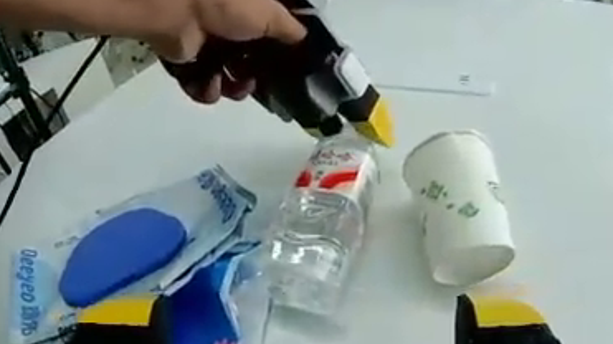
> In this photo, with respect to the bottle, does the white paper cup appear left or right?
Right.
> At a 30 millimeters opening, is the bottle narrow enough for the gripper fingers?
No.
> In the camera image, is the white paper cup up or down from the bottle?
Up.
